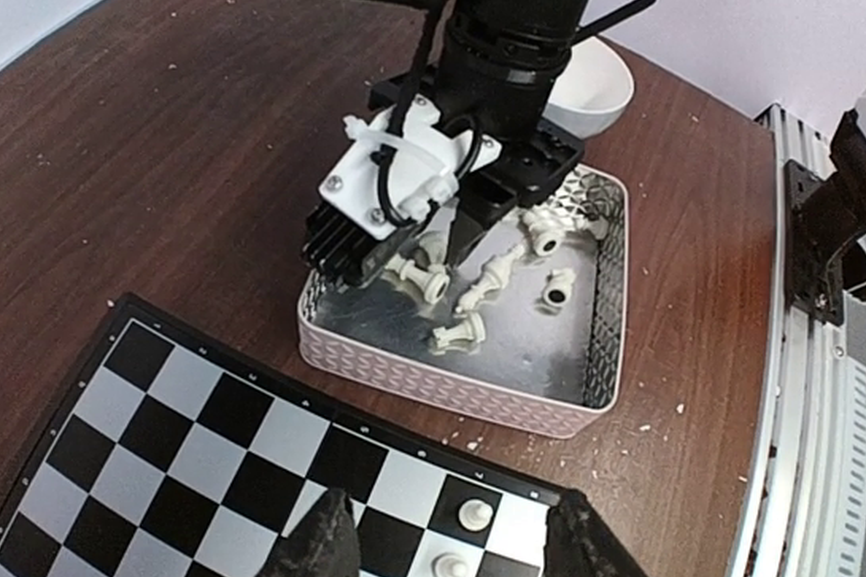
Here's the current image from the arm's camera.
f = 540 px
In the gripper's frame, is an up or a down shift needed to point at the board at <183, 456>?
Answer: down
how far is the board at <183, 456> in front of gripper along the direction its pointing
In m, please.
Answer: 0.100 meters
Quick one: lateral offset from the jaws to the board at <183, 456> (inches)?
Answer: 5.2 inches to the left
